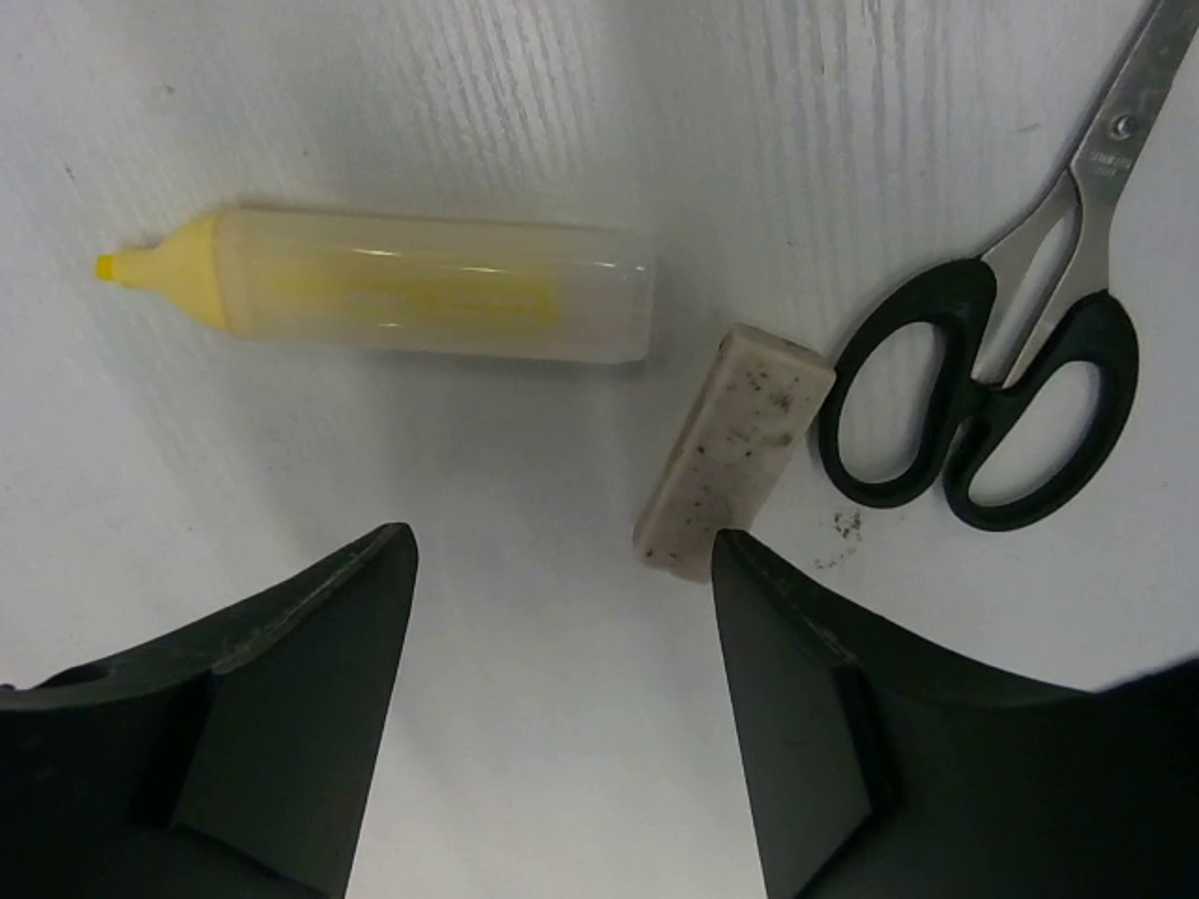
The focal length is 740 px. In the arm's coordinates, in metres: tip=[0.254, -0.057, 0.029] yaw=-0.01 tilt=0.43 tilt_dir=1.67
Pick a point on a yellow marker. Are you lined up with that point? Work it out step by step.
Yellow marker: pixel (531, 291)
Going straight down, the gripper lands at: (571, 506)
Offset right in the picture ≈ -0.006 m
Offset up in the picture ≈ 0.051 m
Picture right, in the arm's axes = (cos(yaw), sin(yaw)) = (cos(-0.01), sin(-0.01)) = (1.000, -0.010)
Picture up, in the arm's axes = (-sin(yaw), cos(yaw)) = (0.010, 1.000)
Move = offset right * picture right + offset up * picture up = -0.006 * (1.000, -0.010) + 0.051 * (0.010, 1.000) = (-0.005, 0.051) m
Target = tip + move = (0.254, -0.057) + (-0.005, 0.051) = (0.249, -0.006) m
Distance to move = sqrt((-0.005)^2 + 0.051^2) = 0.051 m
Lined up (within 0.02 m)? 0.051 >= 0.02, so no
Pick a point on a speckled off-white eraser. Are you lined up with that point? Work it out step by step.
Speckled off-white eraser: pixel (769, 384)
Going straight down, the gripper lands at: (571, 506)
Offset right in the picture ≈ 0.038 m
Offset up in the picture ≈ 0.033 m
Picture right, in the arm's axes = (cos(yaw), sin(yaw)) = (cos(-0.01), sin(-0.01)) = (1.000, -0.010)
Picture up, in the arm's axes = (-sin(yaw), cos(yaw)) = (0.010, 1.000)
Move = offset right * picture right + offset up * picture up = 0.038 * (1.000, -0.010) + 0.033 * (0.010, 1.000) = (0.038, 0.033) m
Target = tip + move = (0.254, -0.057) + (0.038, 0.033) = (0.292, -0.024) m
Distance to move = sqrt(0.038^2 + 0.033^2) = 0.050 m
Lined up (within 0.02 m)? 0.050 >= 0.02, so no
